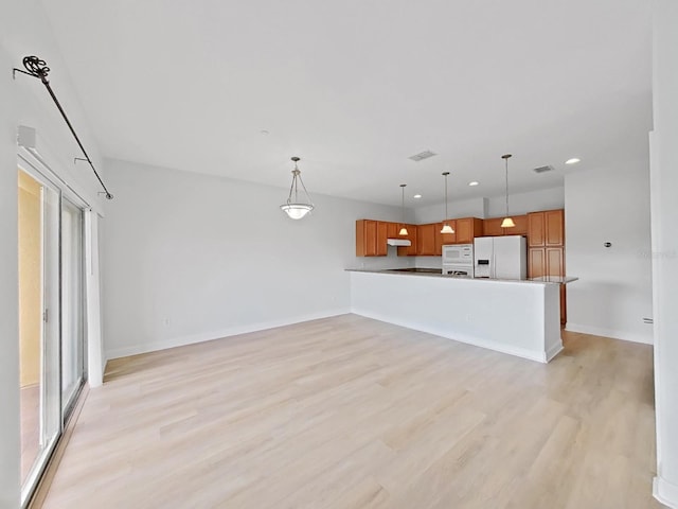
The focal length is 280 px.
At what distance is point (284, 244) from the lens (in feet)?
18.2

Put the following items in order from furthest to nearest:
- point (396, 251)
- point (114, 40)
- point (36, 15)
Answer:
point (396, 251), point (114, 40), point (36, 15)

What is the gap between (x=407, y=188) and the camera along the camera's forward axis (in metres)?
5.73

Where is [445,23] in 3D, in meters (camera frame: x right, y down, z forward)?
(0.63, -1.35, 1.62)

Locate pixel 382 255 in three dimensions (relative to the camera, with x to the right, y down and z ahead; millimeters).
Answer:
(1111, 13, 6965)

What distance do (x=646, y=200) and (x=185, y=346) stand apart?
732 centimetres

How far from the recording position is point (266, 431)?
2.24 meters

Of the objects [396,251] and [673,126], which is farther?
[396,251]

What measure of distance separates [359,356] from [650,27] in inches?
151

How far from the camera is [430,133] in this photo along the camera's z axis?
3119 millimetres

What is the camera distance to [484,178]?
16.3ft

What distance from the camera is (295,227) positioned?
18.7 feet

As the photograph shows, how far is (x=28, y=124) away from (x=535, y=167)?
549 cm

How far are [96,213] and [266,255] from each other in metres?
2.63

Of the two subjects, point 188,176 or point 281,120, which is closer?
point 281,120

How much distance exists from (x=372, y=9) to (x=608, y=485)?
3.12 metres

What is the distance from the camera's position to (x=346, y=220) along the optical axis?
664 centimetres

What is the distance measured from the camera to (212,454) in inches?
77.8

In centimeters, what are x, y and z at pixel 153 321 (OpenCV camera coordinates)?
(-278, 101, 412)

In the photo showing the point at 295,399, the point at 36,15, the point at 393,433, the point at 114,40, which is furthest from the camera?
the point at 295,399

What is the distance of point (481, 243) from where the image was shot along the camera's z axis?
6109 millimetres

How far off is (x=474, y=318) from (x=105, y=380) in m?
4.94

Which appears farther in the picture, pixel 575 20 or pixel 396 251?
pixel 396 251
